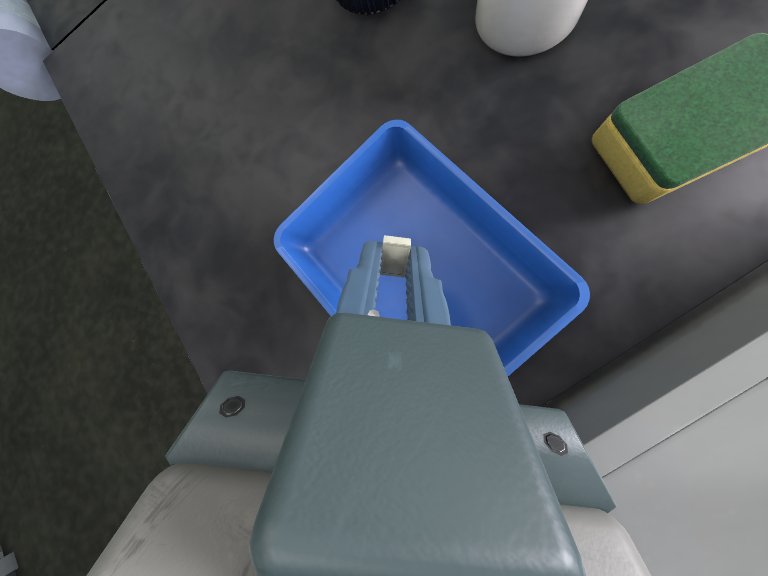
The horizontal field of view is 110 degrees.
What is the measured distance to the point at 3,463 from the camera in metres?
1.235

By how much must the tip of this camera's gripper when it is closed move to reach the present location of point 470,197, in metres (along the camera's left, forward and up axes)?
(-0.055, 0.025, 0.044)

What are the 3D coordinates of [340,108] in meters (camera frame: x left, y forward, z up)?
(0.040, 0.251, 0.165)

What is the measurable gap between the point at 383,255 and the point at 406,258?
14mm

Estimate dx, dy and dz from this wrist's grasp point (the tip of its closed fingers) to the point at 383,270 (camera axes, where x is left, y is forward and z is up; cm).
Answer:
(0.7, -0.3, -0.9)

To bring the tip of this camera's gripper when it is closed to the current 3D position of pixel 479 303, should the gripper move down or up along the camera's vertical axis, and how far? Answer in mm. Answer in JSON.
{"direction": "down", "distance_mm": 31}

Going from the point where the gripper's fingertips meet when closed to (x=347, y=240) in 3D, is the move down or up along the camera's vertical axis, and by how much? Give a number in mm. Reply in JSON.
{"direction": "up", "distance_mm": 21}

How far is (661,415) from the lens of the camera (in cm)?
14.8

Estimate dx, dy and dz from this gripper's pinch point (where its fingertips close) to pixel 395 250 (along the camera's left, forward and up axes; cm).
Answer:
(0.0, -1.0, 0.2)

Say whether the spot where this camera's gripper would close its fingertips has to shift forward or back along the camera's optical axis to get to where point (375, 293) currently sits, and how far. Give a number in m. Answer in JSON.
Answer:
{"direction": "back", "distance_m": 0.048}

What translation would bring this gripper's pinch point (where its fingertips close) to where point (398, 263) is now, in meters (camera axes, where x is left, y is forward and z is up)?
(-0.002, -0.006, -0.005)

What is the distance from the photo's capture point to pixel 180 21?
0.300 metres

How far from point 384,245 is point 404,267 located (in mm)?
18

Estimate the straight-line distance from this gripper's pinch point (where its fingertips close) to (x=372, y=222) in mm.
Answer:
74

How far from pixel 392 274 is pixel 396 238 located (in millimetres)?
22

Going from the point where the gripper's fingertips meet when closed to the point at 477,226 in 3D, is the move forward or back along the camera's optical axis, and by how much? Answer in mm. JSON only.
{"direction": "forward", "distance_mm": 43}

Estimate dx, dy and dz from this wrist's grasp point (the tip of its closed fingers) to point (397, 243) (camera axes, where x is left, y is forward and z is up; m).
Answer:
(-0.001, -0.013, 0.006)

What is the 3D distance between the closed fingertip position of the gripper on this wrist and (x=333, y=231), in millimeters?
90

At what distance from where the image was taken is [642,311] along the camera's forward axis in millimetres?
189

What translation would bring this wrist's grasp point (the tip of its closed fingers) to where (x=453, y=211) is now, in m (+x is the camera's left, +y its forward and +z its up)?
(-0.049, 0.050, 0.042)
